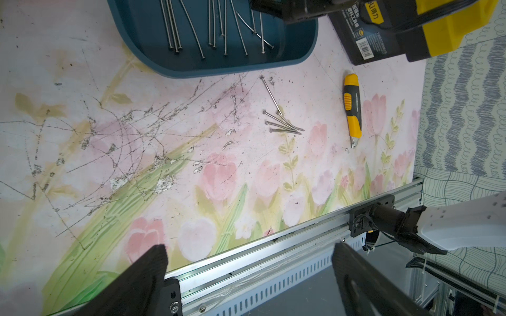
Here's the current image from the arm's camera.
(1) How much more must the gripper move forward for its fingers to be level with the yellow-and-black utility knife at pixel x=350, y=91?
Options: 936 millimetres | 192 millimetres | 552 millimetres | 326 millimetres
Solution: 326 millimetres
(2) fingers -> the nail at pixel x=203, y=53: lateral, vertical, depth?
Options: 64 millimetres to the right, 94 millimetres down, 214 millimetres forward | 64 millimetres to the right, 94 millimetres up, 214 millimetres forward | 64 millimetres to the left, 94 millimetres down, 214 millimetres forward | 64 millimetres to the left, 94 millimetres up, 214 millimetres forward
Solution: 64 millimetres to the left, 94 millimetres up, 214 millimetres forward
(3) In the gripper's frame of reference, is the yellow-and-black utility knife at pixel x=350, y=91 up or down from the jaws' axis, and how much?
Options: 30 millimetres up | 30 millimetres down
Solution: 30 millimetres up
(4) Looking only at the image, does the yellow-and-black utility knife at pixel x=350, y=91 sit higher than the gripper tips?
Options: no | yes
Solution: yes
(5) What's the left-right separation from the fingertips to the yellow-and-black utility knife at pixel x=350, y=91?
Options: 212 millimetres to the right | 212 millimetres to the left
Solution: 212 millimetres to the right
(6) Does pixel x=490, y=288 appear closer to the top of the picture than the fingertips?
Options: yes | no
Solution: no
